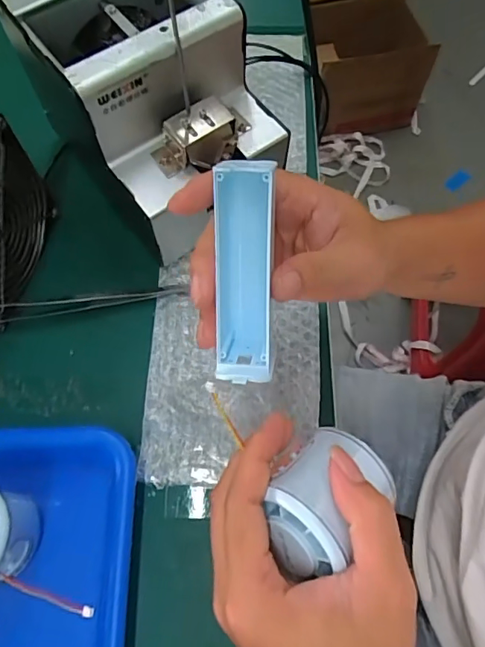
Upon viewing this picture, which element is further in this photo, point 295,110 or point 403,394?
point 403,394

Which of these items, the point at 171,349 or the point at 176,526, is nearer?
the point at 176,526

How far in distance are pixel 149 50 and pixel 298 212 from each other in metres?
0.141

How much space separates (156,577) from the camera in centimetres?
32.8

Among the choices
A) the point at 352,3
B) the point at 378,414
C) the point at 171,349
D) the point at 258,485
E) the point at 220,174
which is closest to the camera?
the point at 220,174

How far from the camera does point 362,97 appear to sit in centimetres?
121.2

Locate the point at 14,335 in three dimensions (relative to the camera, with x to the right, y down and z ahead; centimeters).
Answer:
(-17.3, 0.8, 37.7)

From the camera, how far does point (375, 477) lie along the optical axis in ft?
0.857

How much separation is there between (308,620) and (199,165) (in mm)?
260

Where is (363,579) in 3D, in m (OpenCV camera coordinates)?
(0.050, 0.105, 0.218)

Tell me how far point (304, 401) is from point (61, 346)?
0.185 meters

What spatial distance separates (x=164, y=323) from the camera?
0.376 metres

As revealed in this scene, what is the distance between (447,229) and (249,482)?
219mm

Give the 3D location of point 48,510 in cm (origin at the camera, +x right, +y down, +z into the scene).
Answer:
(-12.7, 12.1, 33.9)

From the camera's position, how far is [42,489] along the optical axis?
13.36 inches

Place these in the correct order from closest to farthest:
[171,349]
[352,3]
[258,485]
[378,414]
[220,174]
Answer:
[220,174] → [258,485] → [171,349] → [378,414] → [352,3]

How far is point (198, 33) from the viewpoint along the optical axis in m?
0.295

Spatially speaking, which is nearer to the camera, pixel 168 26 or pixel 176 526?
pixel 168 26

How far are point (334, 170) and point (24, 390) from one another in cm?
111.1

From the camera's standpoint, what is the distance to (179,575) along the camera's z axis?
0.328m

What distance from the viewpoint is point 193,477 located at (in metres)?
0.343

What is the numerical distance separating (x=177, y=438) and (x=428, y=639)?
10.08 inches

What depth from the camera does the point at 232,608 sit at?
219mm
